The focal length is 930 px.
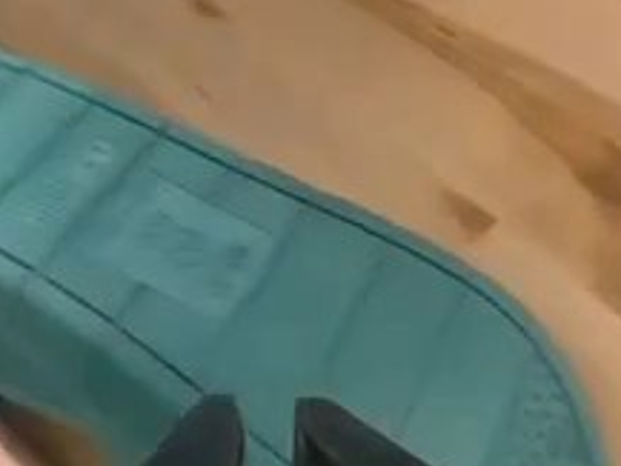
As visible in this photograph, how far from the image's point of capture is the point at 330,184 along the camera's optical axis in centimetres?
34.4

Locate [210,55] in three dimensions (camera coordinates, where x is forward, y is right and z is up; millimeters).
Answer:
(379, -41, 71)

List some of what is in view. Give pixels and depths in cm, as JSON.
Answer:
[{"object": "top teal-green slide", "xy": [150, 295], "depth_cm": 24.9}]

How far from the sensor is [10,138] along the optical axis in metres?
0.275

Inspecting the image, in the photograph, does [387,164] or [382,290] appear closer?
[382,290]

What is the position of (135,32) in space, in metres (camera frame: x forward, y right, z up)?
(0.394, -0.074, 0.084)

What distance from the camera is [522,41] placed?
0.343m

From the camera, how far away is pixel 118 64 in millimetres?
390

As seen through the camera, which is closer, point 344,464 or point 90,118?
point 344,464

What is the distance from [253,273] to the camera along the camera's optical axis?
0.264 meters

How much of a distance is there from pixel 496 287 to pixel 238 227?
79mm

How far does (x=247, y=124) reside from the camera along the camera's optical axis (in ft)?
1.190

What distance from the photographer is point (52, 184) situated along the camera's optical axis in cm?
26.6

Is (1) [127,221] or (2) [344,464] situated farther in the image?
(1) [127,221]

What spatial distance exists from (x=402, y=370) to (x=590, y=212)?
9.5cm

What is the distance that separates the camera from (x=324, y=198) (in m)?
0.285

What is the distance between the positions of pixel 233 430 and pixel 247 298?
164mm

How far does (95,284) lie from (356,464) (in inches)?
6.72
